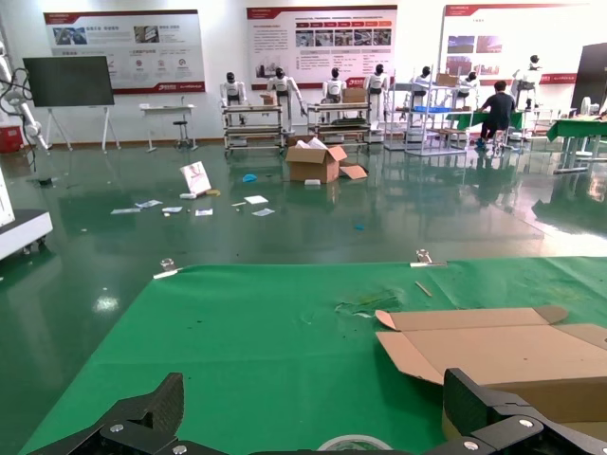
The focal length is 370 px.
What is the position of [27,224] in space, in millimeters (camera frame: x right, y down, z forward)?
(-1762, -10, 2375)

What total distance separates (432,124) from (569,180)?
1.960m

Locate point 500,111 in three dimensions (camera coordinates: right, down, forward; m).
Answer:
(2.772, -1.590, 5.130)

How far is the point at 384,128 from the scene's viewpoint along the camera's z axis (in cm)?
576.8

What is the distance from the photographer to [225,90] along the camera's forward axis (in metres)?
5.403

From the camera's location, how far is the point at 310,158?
4.126m

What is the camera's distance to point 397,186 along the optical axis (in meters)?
4.021

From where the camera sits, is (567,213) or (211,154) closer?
(567,213)

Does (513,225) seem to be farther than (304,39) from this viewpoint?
No

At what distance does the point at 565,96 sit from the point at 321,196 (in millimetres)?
4566

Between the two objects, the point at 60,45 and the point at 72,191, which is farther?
the point at 60,45

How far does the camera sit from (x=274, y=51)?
5.594 m

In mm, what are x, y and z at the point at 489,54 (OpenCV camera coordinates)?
(2868, -2600, 5592)

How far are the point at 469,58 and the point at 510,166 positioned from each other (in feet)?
6.484

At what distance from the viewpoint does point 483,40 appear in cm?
558.9

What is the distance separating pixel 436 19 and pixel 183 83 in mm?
3969

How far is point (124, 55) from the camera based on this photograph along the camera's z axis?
5.361m

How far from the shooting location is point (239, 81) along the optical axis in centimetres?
560.1

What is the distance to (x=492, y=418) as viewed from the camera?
0.118m

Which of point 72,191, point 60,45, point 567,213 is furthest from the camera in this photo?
point 60,45

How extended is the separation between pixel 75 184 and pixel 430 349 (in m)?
4.664

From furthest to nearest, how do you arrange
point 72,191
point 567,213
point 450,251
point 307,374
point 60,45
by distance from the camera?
point 60,45 > point 72,191 > point 567,213 > point 450,251 > point 307,374

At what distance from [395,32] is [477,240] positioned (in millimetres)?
4154
